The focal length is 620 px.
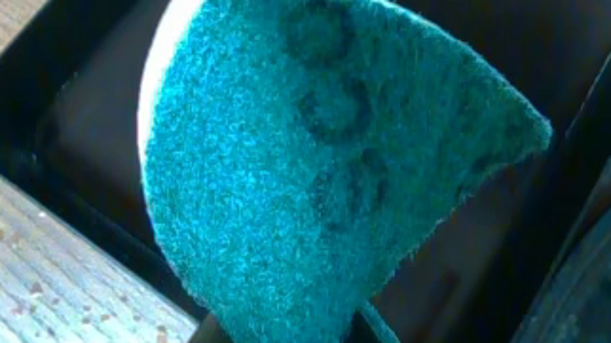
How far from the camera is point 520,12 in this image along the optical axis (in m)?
0.253

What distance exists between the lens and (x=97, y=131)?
9.24 inches

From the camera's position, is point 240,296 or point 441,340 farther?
point 441,340

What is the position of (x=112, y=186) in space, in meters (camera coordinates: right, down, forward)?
(-0.073, 0.006, 0.231)

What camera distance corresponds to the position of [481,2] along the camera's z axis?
25.3cm

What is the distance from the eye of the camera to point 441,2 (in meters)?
0.252

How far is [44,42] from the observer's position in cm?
21.0

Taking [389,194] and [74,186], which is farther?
[74,186]

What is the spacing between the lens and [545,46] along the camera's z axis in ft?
0.822

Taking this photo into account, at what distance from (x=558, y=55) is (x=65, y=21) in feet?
0.632

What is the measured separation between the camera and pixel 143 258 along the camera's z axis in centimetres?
21.9

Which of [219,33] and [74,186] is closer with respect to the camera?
[219,33]

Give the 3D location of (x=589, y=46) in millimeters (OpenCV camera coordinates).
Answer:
(116, -51, 252)

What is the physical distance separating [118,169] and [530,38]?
17.2cm

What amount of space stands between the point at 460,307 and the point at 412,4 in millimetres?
120

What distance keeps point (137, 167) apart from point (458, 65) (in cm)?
17.7

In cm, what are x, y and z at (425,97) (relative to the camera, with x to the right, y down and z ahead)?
(1.5, -0.9, 7.5)

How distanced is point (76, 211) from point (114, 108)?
42 mm

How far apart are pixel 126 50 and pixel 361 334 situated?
0.630 ft

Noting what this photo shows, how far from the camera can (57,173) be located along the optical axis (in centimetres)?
23.0

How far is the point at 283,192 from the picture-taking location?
7.1 centimetres
